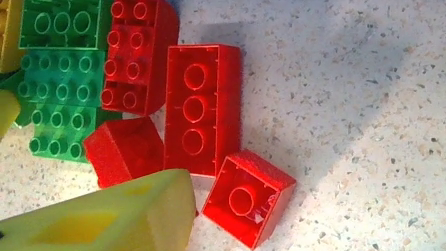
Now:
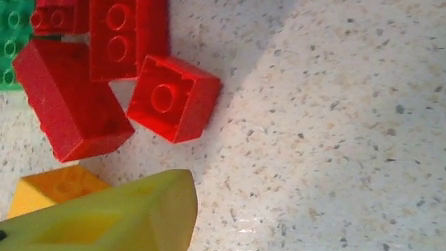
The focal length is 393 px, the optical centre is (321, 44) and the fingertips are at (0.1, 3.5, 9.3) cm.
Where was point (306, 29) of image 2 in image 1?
[387, 141]
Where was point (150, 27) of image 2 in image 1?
[227, 122]
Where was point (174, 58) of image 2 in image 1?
[247, 152]
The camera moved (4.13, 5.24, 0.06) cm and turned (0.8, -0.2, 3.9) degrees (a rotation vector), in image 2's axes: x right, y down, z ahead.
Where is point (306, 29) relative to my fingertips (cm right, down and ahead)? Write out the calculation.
In image 1: (387, 141)
Lens distortion: small
Corrected for the turn = (387, 141) rotated by (-0.8, 0.2, -3.9) degrees = (395, 142)
Shift in y = 142 - 29 = 113 px
Pixels from centre = 142 - 44 = 98 px
Depth = (focal length * move down - pixels from centre * move ahead) / shift = (393 * 5.24 - 98 * 0.06) / 113 = (2059.32 - 5.88) / 113 = 2053.44 / 113 = 18.2 cm
Right of the camera = (x - centre x) * depth / focal length = (306 - 321) * 18.2 / 393 = -0.7 cm
Down from the camera = (y - centre y) * depth / focal length = (29 - 44) * 18.2 / 393 = -0.7 cm
Offset = (right, down, depth) - fingertips = (-0.7, -0.7, 18.2) - (0.1, 3.5, 9.3) = (-0.8, -4.2, 8.9) cm
Between the fingers? no
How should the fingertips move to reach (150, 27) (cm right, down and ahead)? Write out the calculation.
In image 1: (227, 122)
Lens distortion: small
Corrected for the turn = (227, 122) rotated by (-0.8, 0.2, -3.9) degrees = (234, 134)
Shift in y = 134 - 27 = 107 px
Pixels from centre = 134 - 44 = 90 px
Depth = (focal length * move down - pixels from centre * move ahead) / shift = (393 * 5.24 - 90 * 0.06) / 107 = (2059.32 - 5.4) / 107 = 2053.92 / 107 = 19.2 cm
Right of the camera = (x - centre x) * depth / focal length = (150 - 321) * 19.2 / 393 = -8.4 cm
Down from the camera = (y - centre y) * depth / focal length = (27 - 44) * 19.2 / 393 = -0.8 cm
Offset = (right, down, depth) - fingertips = (-8.4, -0.8, 19.2) - (0.1, 3.5, 9.3) = (-8.5, -4.3, 9.9) cm
Between the fingers? no
